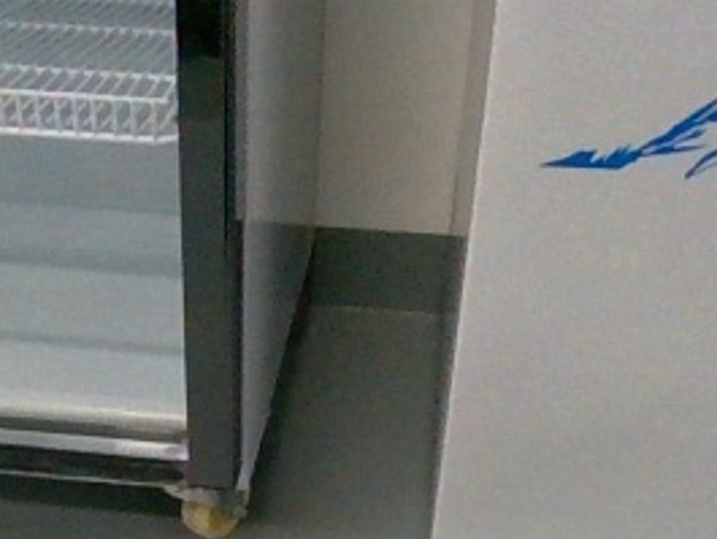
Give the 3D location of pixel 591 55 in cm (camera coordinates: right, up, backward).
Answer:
(12.9, 11.7, -63.9)

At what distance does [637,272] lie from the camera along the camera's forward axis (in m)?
0.682

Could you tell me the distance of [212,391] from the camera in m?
0.756

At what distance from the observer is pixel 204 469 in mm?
775

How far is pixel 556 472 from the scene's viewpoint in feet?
2.430

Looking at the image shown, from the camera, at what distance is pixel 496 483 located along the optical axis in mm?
749

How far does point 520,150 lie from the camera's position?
664 mm

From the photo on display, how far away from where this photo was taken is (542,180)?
0.669 m

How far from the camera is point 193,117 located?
0.685 m

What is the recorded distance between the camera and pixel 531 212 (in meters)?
0.677

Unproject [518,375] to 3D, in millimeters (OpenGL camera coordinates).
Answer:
(105, -71, -720)

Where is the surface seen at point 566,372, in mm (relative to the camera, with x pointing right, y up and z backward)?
(135, -69, -713)

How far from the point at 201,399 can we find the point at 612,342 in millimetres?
283
